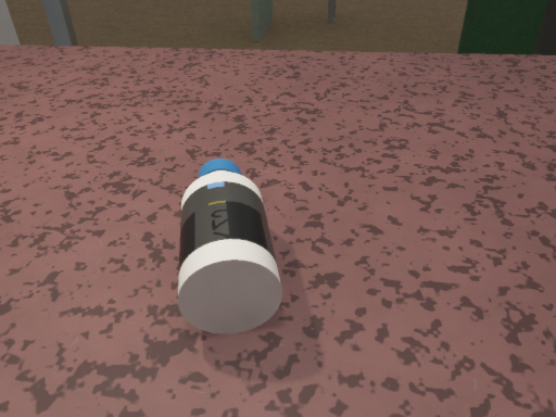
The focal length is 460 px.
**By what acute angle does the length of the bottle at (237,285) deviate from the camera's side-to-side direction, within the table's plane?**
81 degrees.

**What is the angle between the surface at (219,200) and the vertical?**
88 degrees.

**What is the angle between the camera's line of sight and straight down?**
55 degrees.

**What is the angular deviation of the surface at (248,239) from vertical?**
63 degrees.

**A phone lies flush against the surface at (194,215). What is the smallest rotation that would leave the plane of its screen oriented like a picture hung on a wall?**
54 degrees.

